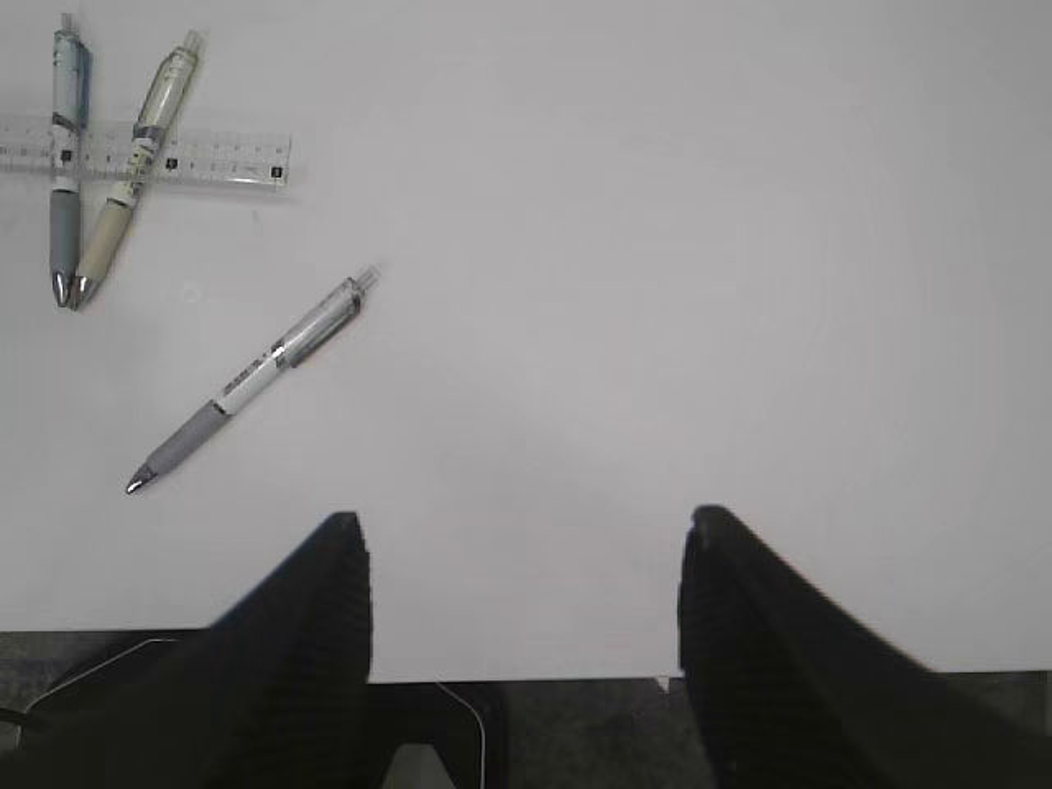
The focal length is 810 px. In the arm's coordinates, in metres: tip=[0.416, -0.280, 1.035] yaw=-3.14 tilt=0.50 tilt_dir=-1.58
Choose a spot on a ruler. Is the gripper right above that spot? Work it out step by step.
Ruler: pixel (194, 156)
Spot straight below the gripper: (509, 458)
Gap right in the picture: about -0.149 m
Gap up in the picture: about 0.145 m
Picture right, in the arm's axes = (cos(yaw), sin(yaw)) = (cos(-3.14), sin(-3.14)) = (-1.000, -0.002)
Picture up, in the arm's axes = (-sin(yaw), cos(yaw)) = (0.002, -1.000)
Move = gap right * picture right + gap up * picture up = -0.149 * (-1.000, -0.002) + 0.145 * (0.002, -1.000) = (0.149, -0.145) m
New position = tip + move = (0.416, -0.280) + (0.149, -0.145) = (0.565, -0.425) m
Length of the move = sqrt(0.149^2 + (-0.145)^2) = 0.208 m
Lined up (within 0.02 m)? 0.208 >= 0.02, so no
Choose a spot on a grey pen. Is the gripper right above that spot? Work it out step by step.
Grey pen: pixel (71, 58)
Spot straight below the gripper: (509, 458)
Gap right in the picture: about -0.211 m
Gap up in the picture: about 0.195 m
Picture right, in the arm's axes = (cos(yaw), sin(yaw)) = (cos(-3.14), sin(-3.14)) = (-1.000, -0.002)
Picture up, in the arm's axes = (-sin(yaw), cos(yaw)) = (0.002, -1.000)
Move = gap right * picture right + gap up * picture up = -0.211 * (-1.000, -0.002) + 0.195 * (0.002, -1.000) = (0.211, -0.195) m
New position = tip + move = (0.416, -0.280) + (0.211, -0.195) = (0.627, -0.475) m
Length of the move = sqrt(0.211^2 + (-0.195)^2) = 0.287 m
Lined up (within 0.02 m)? 0.287 >= 0.02, so no
